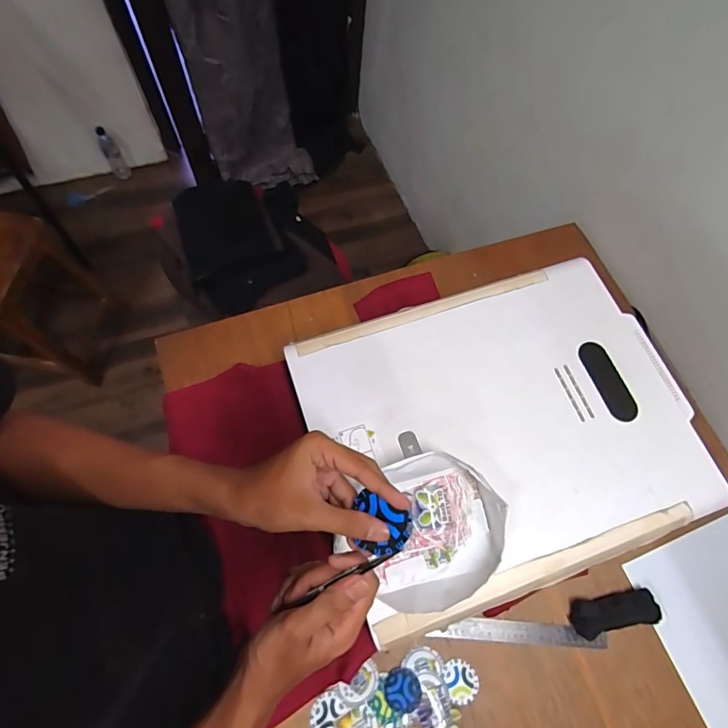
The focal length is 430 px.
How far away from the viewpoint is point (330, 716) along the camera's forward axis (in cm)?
60.1

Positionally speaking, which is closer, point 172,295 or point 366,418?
point 366,418

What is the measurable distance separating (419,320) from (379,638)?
0.414m

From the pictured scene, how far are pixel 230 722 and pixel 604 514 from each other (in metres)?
0.474

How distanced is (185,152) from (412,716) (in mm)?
2116

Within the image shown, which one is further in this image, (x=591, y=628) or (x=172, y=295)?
(x=172, y=295)

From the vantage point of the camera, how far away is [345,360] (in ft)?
2.022

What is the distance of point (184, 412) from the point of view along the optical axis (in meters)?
0.737

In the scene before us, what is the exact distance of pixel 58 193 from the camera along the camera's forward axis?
1.828 meters

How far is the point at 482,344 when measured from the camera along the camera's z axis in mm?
637

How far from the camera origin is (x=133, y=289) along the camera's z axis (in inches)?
65.56

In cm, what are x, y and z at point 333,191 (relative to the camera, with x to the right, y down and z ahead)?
(-13.9, -78.3, 196.9)

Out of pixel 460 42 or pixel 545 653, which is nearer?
pixel 545 653

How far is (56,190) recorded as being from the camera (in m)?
1.815

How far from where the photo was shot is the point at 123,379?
1.567 metres

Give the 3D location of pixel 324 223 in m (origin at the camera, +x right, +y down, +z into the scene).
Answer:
(-0.173, -0.619, 1.915)

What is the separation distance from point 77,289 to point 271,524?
1554 millimetres

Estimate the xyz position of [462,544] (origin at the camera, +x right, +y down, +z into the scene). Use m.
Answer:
(0.120, 0.220, 0.531)

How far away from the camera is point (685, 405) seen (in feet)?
2.048

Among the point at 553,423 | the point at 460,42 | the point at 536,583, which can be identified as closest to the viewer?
the point at 536,583

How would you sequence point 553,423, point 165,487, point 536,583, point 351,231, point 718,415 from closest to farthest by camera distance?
1. point 165,487
2. point 536,583
3. point 553,423
4. point 718,415
5. point 351,231

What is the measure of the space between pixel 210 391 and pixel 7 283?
774 millimetres

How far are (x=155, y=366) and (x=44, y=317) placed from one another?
446 mm
